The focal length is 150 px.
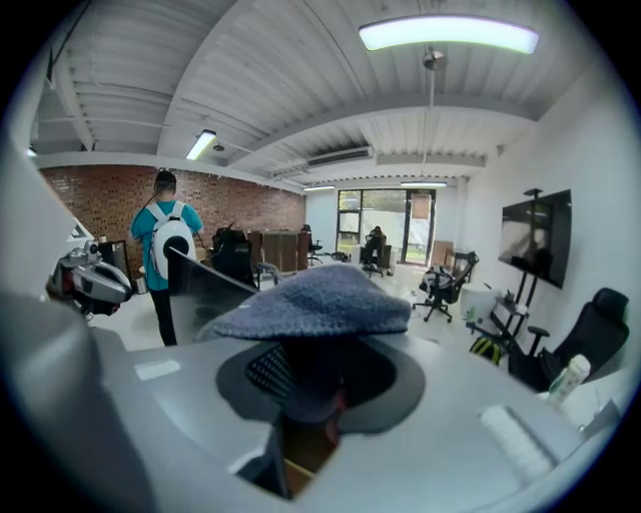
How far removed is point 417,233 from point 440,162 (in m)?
2.452

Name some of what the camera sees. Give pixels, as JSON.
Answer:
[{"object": "white backpack", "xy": [165, 250]}, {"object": "cloth", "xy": [315, 300]}]

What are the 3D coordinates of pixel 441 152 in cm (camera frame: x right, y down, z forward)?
(241.1, -198.2, 226.9)

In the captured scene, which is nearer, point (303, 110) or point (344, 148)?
point (303, 110)

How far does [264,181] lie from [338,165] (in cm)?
244.4

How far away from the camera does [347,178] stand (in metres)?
4.993

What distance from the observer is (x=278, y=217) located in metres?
4.950

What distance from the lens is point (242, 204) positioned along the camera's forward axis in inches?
150.63

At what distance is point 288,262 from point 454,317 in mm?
3146

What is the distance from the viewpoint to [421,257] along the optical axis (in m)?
4.356

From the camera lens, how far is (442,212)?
3.739 metres

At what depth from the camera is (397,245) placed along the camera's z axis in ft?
15.736

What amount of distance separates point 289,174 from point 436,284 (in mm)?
4168

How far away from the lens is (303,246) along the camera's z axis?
3235 millimetres

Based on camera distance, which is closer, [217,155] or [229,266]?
[229,266]

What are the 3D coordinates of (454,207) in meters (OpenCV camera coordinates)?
(3.827, -1.222, 3.476)

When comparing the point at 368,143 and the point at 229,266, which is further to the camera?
the point at 368,143

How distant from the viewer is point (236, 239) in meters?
1.834
